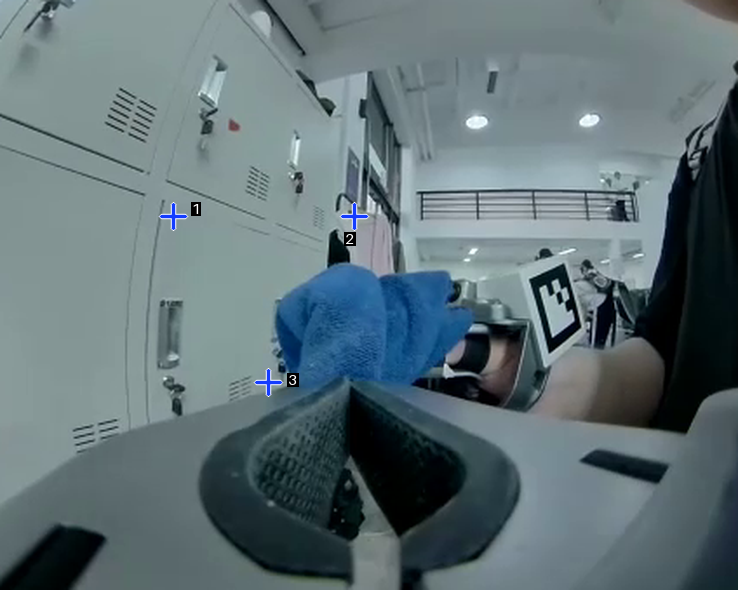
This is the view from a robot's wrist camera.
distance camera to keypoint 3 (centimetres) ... 60.6
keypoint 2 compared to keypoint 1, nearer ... keypoint 1
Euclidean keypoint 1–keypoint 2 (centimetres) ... 123.0
